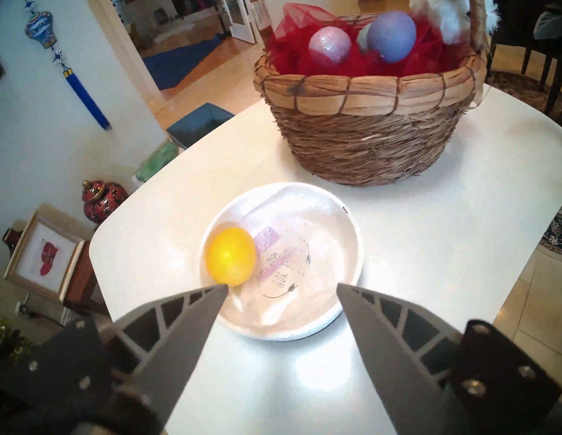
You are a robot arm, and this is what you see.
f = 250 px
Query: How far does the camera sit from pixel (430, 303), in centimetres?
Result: 19.5
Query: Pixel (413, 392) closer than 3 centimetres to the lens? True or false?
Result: False
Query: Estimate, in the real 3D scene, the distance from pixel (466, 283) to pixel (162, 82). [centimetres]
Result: 370.9
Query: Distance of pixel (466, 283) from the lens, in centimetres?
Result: 19.5
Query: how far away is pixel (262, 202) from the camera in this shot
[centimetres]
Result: 24.3
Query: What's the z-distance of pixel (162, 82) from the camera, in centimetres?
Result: 296.3
